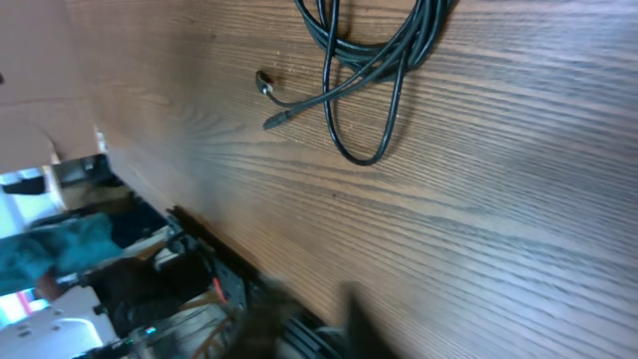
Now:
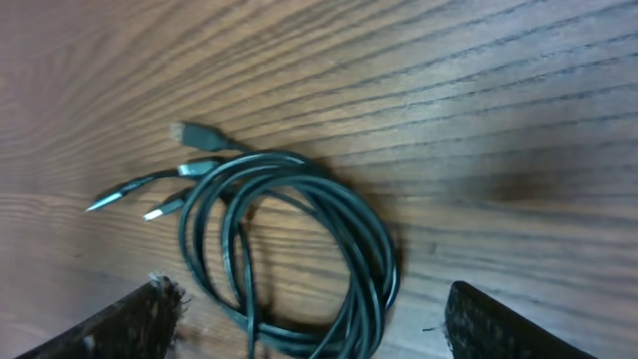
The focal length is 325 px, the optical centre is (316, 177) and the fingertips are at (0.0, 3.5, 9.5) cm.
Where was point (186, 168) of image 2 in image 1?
out of view
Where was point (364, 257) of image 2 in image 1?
out of view
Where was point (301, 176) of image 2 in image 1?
out of view
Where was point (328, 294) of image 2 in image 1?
[398, 13]
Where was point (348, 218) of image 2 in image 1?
out of view
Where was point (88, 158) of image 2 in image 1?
out of view
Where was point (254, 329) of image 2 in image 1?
[332, 41]
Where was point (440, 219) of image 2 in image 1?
out of view
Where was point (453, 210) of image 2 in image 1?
out of view
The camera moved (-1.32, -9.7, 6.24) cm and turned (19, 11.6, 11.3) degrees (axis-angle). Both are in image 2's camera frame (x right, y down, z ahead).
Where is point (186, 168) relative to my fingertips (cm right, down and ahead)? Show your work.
Same point in image 1: out of view, so can't triangulate
Estimated depth: about 19.4 cm
Right of the camera = (x - centre x) * depth / focal length = (186 - 316) * 19.4 / 325 = -7.8 cm
Down from the camera = (y - centre y) * depth / focal length = (168 - 177) * 19.4 / 325 = -0.5 cm
From the fingertips = (right, down, depth) - fingertips = (-7.8, -0.5, 19.4) - (0.0, 3.5, 9.5) = (-7.8, -4.0, 9.9) cm
Between the fingers? no
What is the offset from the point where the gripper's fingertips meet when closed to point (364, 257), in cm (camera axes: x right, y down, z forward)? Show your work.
Same point in image 1: out of view, so can't triangulate
Estimated depth: about 14.3 cm
Right of the camera = (x - centre x) * depth / focal length = (364 - 316) * 14.3 / 325 = 2.1 cm
Down from the camera = (y - centre y) * depth / focal length = (257 - 177) * 14.3 / 325 = 3.5 cm
From the fingertips = (right, down, depth) - fingertips = (2.1, 3.5, 14.3) - (0.0, 3.5, 9.5) = (2.1, 0.0, 4.8) cm
Between the fingers? no
